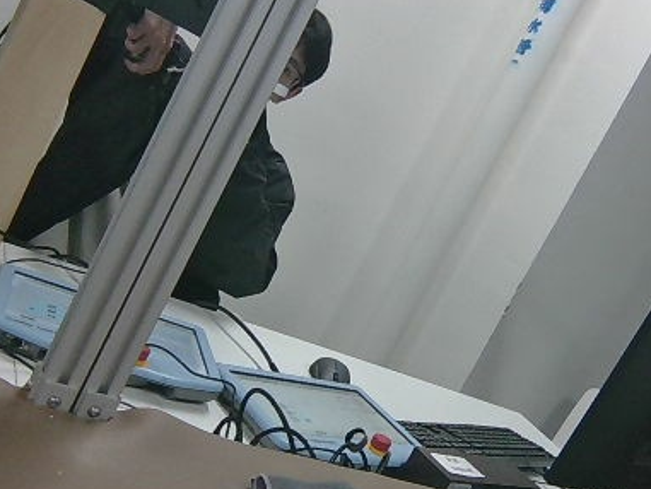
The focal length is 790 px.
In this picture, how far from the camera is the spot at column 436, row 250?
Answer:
2.705 metres.
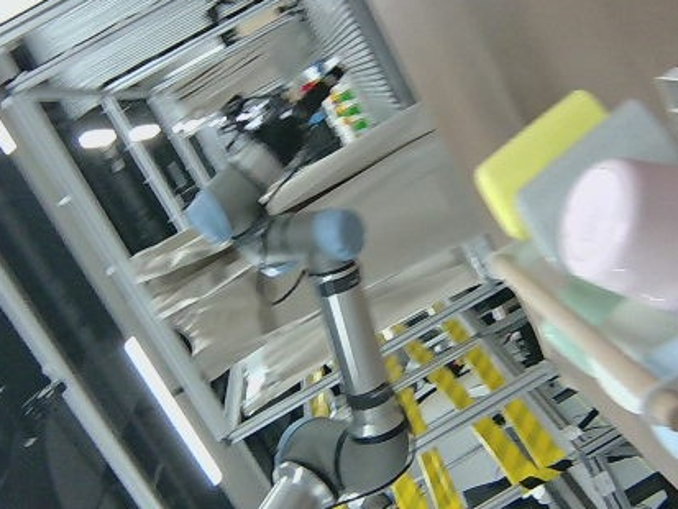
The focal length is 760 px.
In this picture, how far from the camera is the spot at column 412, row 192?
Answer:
2.174 metres.
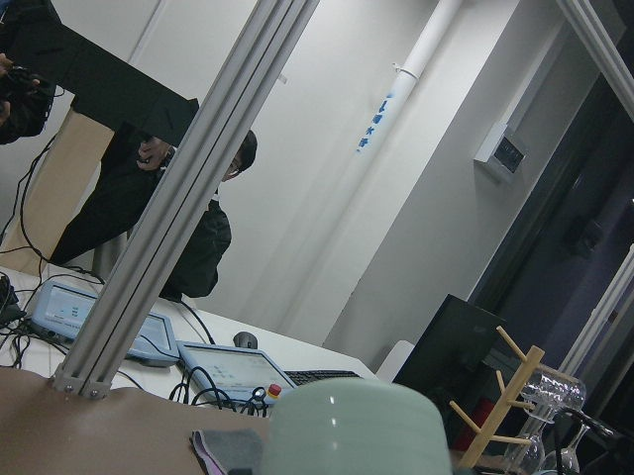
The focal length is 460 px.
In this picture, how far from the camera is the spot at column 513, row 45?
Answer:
2.477 metres.
